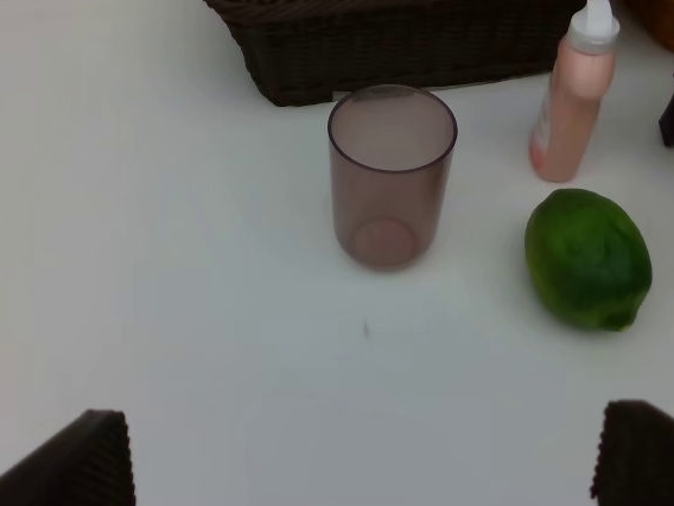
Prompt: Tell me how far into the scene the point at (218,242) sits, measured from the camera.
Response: approx. 0.481 m

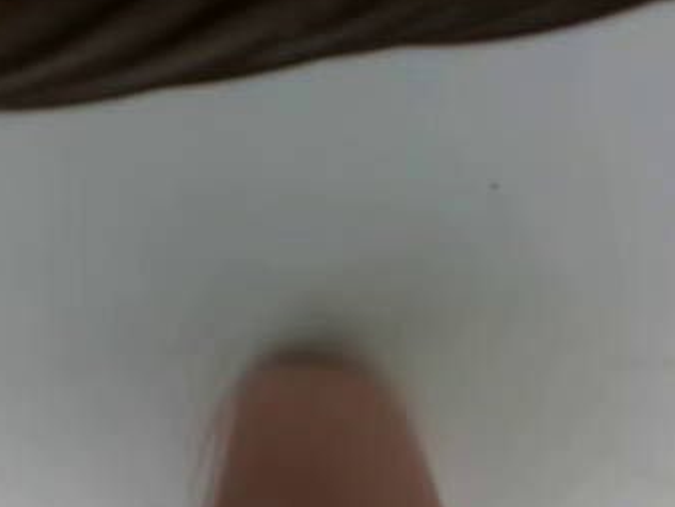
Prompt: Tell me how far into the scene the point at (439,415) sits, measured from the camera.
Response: approx. 0.168 m

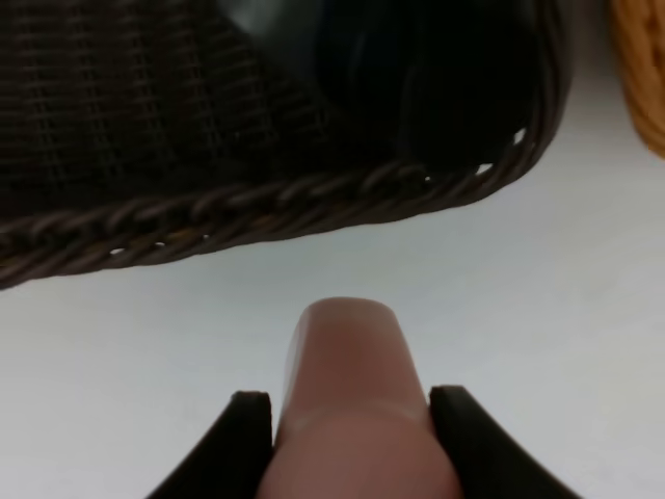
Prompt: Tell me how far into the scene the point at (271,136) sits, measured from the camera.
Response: approx. 0.246 m

